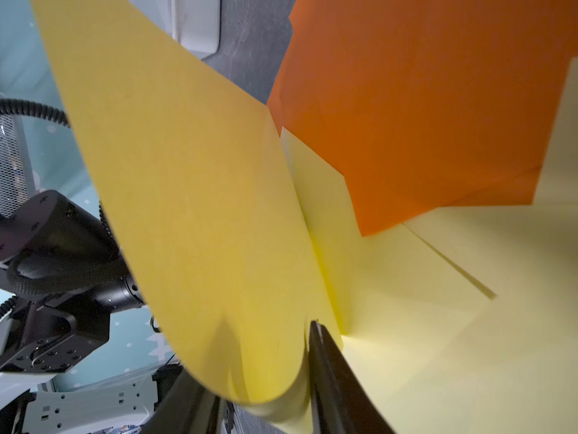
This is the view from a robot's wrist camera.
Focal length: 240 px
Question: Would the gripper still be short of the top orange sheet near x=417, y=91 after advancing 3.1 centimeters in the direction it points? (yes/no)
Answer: Yes.

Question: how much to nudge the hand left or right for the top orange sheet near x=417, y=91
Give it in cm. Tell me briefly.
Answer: Maybe 7.6 centimeters to the right.

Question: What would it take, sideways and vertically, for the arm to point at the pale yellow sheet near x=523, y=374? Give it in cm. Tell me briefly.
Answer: I'd say 10.0 centimeters to the right and 0.7 centimeters down.

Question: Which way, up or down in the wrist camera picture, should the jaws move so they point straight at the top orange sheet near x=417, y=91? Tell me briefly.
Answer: Shift up, then it points at the top orange sheet near x=417, y=91.

